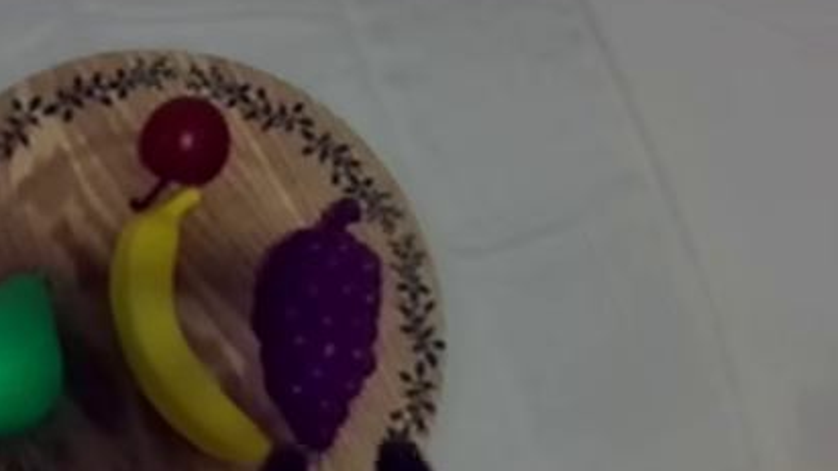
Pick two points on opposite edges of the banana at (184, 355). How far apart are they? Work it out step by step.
True span: about 12.2 cm
Edges: (144, 213), (212, 453)
Span in pixels = sqrt((212 - 144)^2 + (453 - 213)^2) = 249 px
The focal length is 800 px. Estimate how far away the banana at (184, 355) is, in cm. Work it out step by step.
Distance = focal length * true span / span in pixels = 800 * 12.2 / 249 = 39.2 cm
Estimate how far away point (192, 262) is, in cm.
40.8
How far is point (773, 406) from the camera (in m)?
0.530
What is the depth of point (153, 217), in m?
0.381
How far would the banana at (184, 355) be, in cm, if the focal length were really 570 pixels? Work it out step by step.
Distance = focal length * true span / span in pixels = 570 * 12.2 / 249 = 27.9 cm
